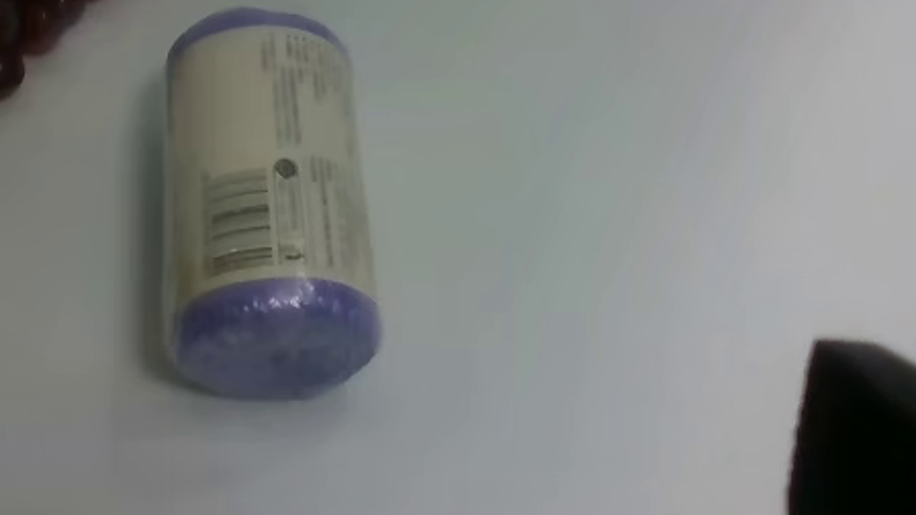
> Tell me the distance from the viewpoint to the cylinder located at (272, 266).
34.7 centimetres.
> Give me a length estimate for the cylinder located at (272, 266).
12.2 centimetres.
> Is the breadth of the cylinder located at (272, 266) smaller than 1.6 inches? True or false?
False.
